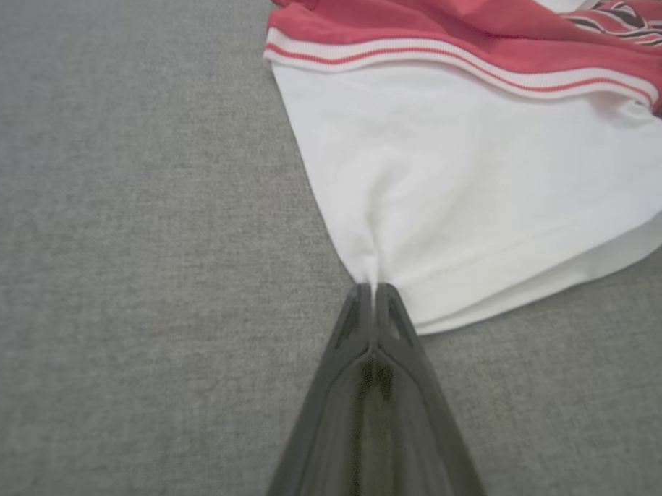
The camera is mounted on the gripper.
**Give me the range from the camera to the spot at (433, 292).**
Roughly 97 millimeters.

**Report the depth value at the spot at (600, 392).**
Roughly 85 millimeters.

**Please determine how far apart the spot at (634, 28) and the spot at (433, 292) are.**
Roughly 172 millimeters.

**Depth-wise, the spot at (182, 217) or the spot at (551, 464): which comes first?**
The spot at (551, 464).

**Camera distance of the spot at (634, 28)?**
Roughly 150 millimeters.

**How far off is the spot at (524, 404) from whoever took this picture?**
Roughly 84 millimeters.

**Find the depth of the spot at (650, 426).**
Roughly 82 millimeters.

